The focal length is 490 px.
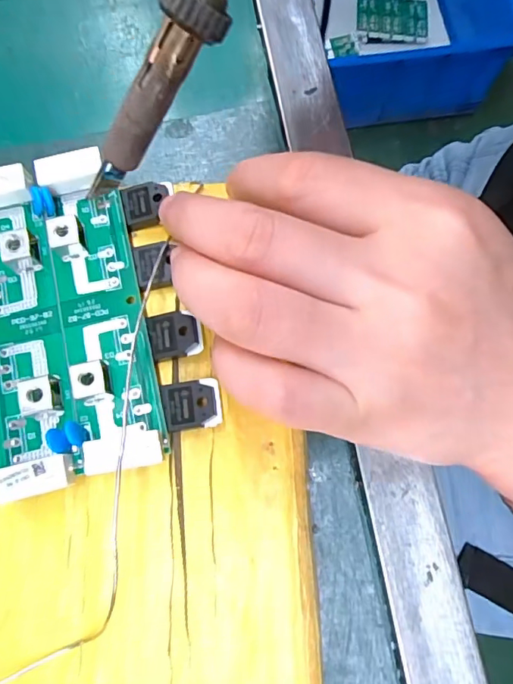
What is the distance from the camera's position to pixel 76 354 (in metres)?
0.16

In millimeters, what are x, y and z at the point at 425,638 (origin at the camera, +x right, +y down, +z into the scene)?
(53, 94, 158)

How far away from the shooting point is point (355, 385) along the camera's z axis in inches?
5.20

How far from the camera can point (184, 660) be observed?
14.5 cm

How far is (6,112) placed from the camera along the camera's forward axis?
20.7 cm

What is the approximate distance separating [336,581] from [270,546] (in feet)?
0.10

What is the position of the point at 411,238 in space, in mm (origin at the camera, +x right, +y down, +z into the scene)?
(41, -27, 130)

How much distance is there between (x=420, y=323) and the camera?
128mm

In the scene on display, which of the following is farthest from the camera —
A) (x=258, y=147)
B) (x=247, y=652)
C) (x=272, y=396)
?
(x=258, y=147)

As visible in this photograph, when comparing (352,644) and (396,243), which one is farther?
(352,644)

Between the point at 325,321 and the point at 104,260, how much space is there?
0.274 feet

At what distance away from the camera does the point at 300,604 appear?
0.492 ft

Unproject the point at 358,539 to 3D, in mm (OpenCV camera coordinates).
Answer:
(35, 67, 169)

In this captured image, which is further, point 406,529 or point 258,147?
point 258,147

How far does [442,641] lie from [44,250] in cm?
18.3

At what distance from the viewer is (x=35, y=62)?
21.1 cm

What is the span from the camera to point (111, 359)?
0.518ft

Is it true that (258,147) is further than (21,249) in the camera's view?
Yes

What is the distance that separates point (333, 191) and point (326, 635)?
141 mm

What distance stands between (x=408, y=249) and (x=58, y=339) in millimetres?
112

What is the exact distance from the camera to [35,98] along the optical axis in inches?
8.24

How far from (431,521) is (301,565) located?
0.05 meters

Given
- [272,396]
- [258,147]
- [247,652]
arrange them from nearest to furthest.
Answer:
1. [272,396]
2. [247,652]
3. [258,147]
